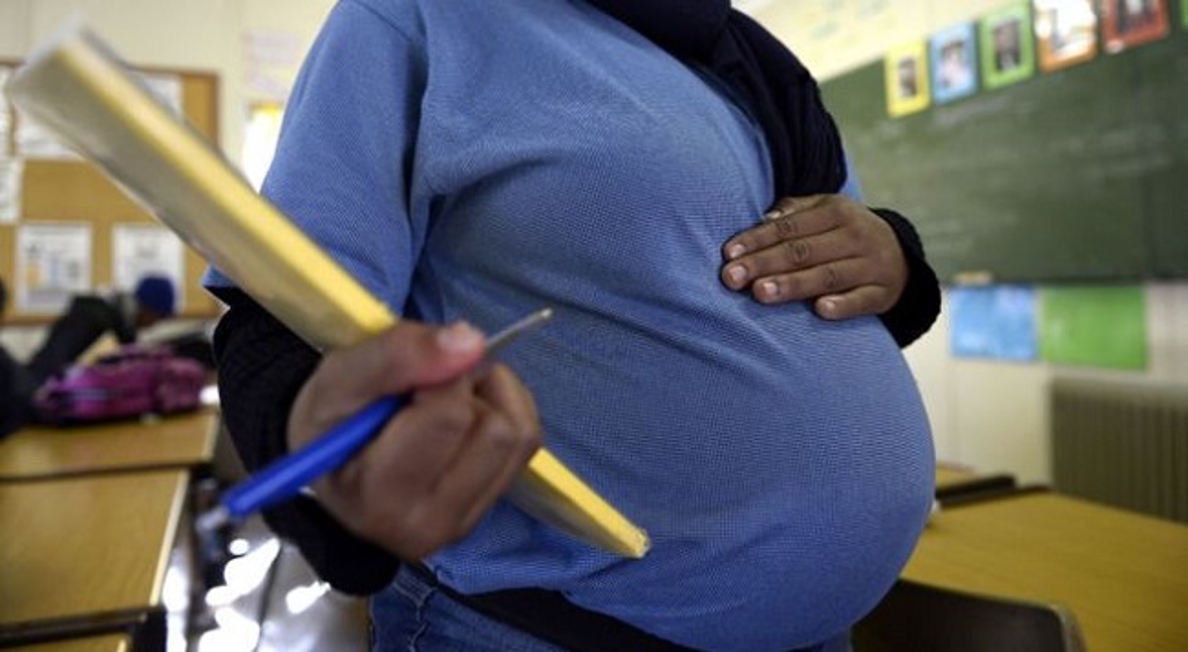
> I'd like the distance from the camera to pixel 136,106.
(1) 35.7 cm
(2) 52.1 cm
(1)
> I'd like the distance from the camera to the blue pen at 329,448.
(1) 38.4 cm
(2) 63.1 cm
(1)
> I'd like the distance from the camera to pixel 189,174.
(1) 74.3 cm
(2) 37.0 cm
(2)
> I'd like the distance from the camera to pixel 403,488.
(1) 41.0 cm
(2) 27.8 cm
(3) 18.8 cm
(4) 12.7 cm
(1)
> I'd like the distance from the camera to pixel 419,358.
(1) 18.7 cm
(2) 39.4 cm
(3) 8.9 cm
(2)
> What's the as-the-crow-flies distance from pixel 403,488 to the blue pen at 329,448?
(1) 3.7 cm
(2) 1.1 cm
(3) 7.0 cm
(4) 2.0 cm
(1)
> How long would a straight line from pixel 136,106 to pixel 189,174 be in centimeters?
2.6 cm
